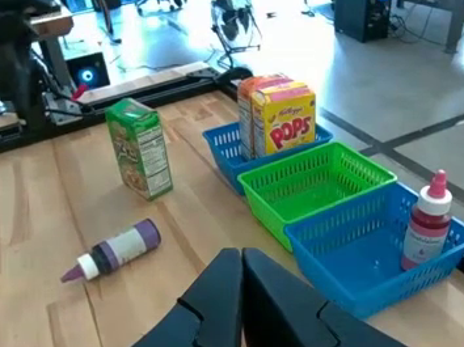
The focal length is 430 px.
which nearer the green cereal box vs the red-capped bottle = red-capped bottle
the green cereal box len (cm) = 13.9
